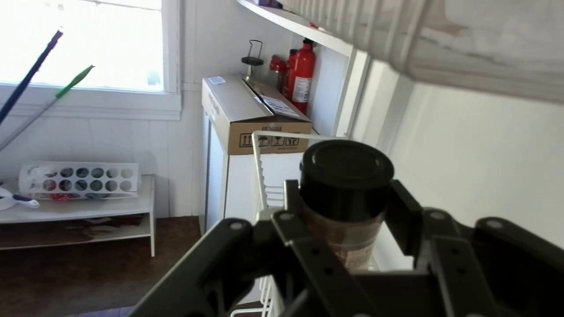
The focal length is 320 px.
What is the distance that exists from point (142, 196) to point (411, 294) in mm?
1513

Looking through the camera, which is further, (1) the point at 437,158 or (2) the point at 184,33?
(2) the point at 184,33

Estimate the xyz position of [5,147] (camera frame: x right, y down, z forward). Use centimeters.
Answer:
(-113.4, -5.6, 131.3)

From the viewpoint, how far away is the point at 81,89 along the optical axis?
1.298 m

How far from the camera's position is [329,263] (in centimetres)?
9.1

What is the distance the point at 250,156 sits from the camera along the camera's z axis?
1015 mm

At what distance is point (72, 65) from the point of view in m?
1.270

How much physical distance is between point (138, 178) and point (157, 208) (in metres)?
0.336

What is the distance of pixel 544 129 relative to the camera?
0.190 m

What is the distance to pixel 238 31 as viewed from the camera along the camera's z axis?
4.448ft

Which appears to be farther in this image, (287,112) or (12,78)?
(12,78)

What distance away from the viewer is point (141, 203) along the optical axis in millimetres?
1402

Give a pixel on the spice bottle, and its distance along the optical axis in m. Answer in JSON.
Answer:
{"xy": [346, 171], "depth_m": 0.144}

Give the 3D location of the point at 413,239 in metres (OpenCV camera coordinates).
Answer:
(0.053, 0.032, 0.132)

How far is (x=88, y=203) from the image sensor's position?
1.350 meters

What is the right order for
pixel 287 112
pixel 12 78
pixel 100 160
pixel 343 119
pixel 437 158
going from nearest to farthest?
1. pixel 437 158
2. pixel 343 119
3. pixel 287 112
4. pixel 12 78
5. pixel 100 160

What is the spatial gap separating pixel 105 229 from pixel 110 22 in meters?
0.864

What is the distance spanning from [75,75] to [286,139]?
0.918m
